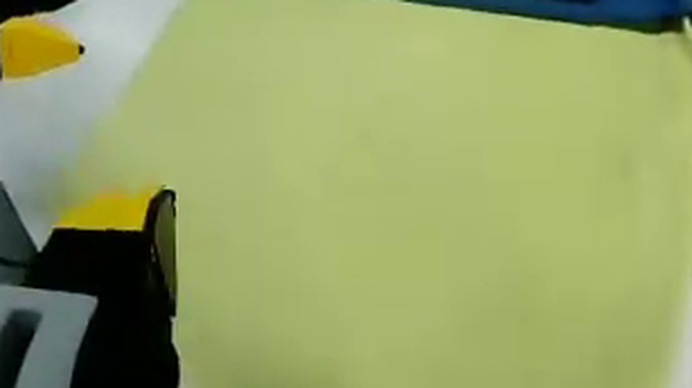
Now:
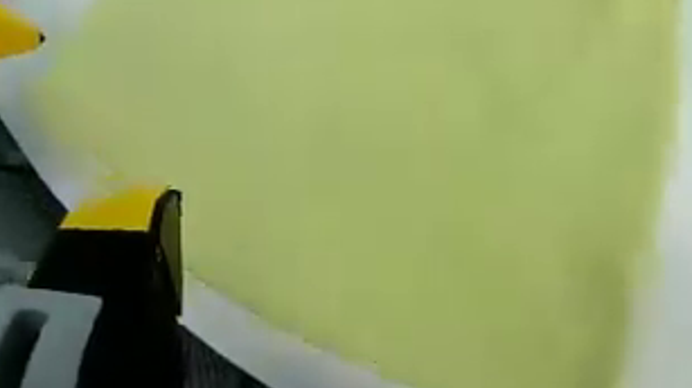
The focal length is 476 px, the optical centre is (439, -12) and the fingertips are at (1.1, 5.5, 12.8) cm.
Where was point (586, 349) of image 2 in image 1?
out of view
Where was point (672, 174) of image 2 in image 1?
[683, 348]
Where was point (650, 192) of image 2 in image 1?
[661, 369]
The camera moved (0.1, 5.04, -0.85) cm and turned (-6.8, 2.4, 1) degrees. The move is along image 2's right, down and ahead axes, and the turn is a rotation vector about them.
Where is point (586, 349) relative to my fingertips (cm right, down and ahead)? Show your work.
Same point in image 1: out of view, so can't triangulate
Depth by eye ≈ 11.0 cm
Right of the camera ≈ 4.5 cm
Down from the camera ≈ 11.1 cm
Offset = (right, down, depth) − fingertips = (4.5, 11.1, 11.0) − (1.1, 5.5, 12.8) = (3.4, 5.6, -1.8) cm
Would closing now pinch that exact spot? no
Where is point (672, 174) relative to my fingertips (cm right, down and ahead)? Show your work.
Same point in image 1: (683, 348)
Lens distortion: too large to triangulate
Depth by eye ≈ 13.9 cm
Right of the camera ≈ 7.9 cm
Down from the camera ≈ 6.3 cm
Offset = (right, down, depth) − fingertips = (7.9, 6.3, 13.9) − (1.1, 5.5, 12.8) = (6.8, 0.8, 1.1) cm
Would closing now pinch that exact spot? no
